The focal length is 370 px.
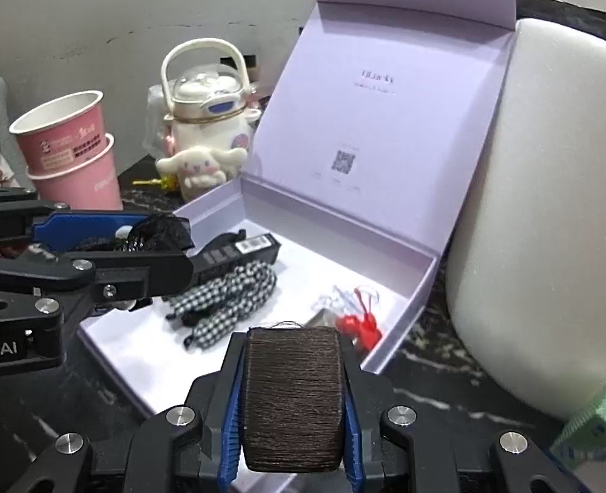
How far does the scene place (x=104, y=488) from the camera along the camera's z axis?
0.199 feet

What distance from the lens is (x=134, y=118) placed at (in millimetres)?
730

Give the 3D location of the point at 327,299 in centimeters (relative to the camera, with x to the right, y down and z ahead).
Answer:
(2.2, 4.6, 32.3)

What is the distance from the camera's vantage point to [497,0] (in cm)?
23.7

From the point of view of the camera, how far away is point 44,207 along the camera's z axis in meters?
0.139

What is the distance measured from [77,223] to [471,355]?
0.291 metres

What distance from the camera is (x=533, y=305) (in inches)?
8.60

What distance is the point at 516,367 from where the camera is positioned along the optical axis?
23.6 cm

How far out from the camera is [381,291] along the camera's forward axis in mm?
330

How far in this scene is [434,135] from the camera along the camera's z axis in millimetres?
291

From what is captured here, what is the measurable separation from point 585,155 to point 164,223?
0.220 meters

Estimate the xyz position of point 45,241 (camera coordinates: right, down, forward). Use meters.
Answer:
(-0.113, -0.002, 0.137)

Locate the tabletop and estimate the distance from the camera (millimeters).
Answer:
(451, 390), 255 millimeters

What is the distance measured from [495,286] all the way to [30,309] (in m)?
0.275

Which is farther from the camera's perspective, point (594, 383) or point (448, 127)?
point (448, 127)

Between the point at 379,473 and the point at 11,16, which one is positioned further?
the point at 11,16

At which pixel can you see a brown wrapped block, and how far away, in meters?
(291,399), 0.088 meters

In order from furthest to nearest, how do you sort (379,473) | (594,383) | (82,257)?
(594,383) → (82,257) → (379,473)

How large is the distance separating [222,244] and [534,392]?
30.6cm
